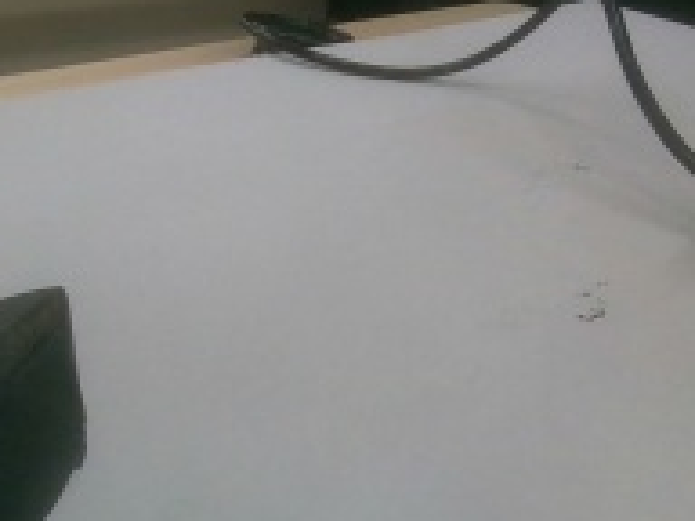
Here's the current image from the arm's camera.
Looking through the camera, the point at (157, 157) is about 367 mm away.
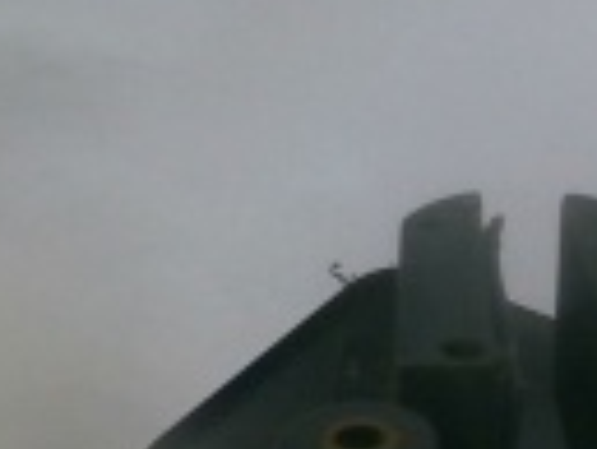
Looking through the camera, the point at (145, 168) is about 339 mm away.
